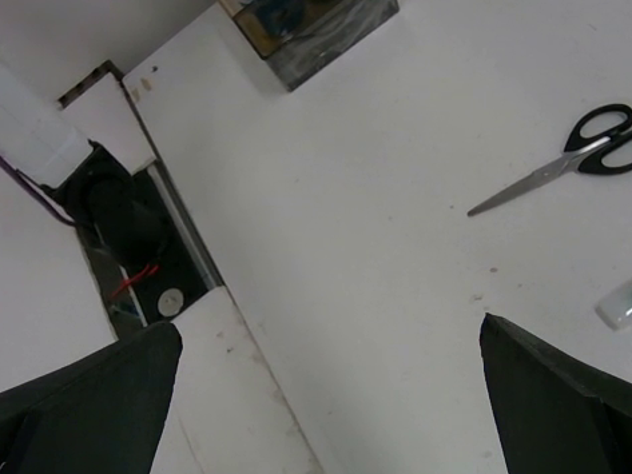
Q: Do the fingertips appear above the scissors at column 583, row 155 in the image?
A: no
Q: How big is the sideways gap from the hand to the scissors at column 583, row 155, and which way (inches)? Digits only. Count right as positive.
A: 8.0
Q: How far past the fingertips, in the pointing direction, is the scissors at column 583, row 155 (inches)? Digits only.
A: 10.5
